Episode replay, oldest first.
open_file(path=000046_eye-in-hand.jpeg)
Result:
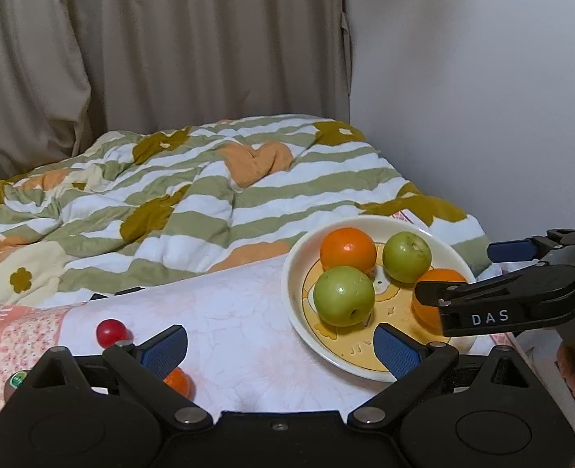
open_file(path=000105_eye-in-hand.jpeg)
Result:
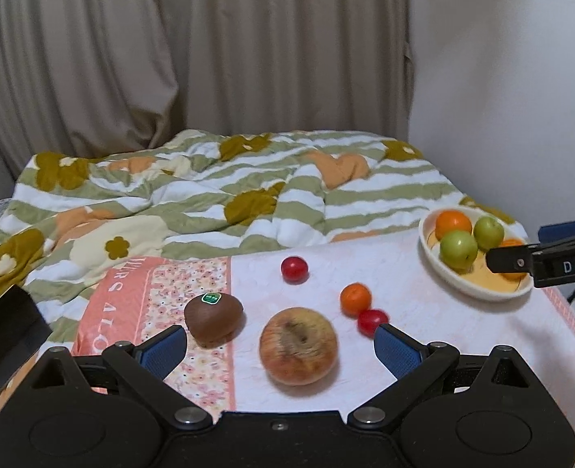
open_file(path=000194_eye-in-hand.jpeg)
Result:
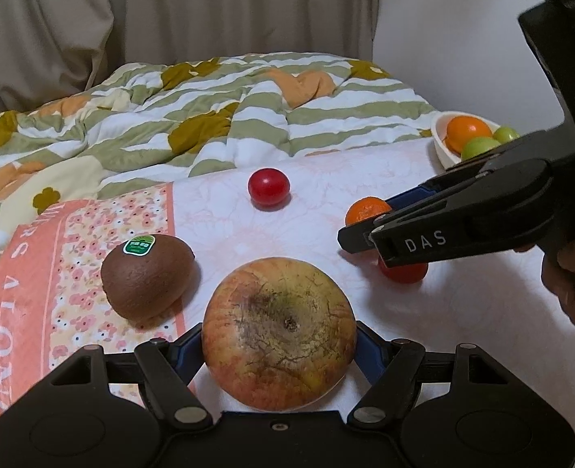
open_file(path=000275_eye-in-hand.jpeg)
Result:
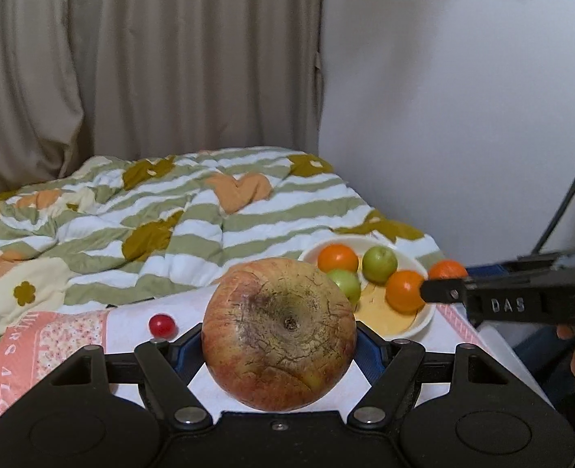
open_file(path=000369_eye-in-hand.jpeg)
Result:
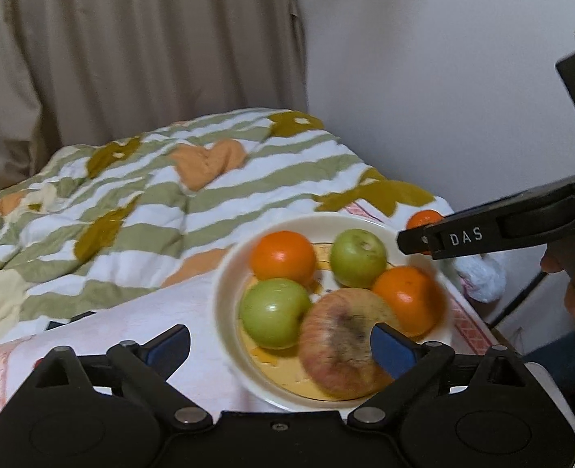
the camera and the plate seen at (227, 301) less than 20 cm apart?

no

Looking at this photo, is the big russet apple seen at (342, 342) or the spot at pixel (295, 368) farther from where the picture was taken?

Probably the spot at pixel (295, 368).

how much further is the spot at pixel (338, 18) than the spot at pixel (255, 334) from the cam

62.6 cm farther.

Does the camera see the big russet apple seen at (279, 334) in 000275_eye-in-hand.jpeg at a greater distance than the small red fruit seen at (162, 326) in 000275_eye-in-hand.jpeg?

no

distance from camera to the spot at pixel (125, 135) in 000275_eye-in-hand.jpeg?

I'd say 121.5 cm.

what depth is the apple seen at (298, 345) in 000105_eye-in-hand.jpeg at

Roughly 23.7 cm from the viewpoint.

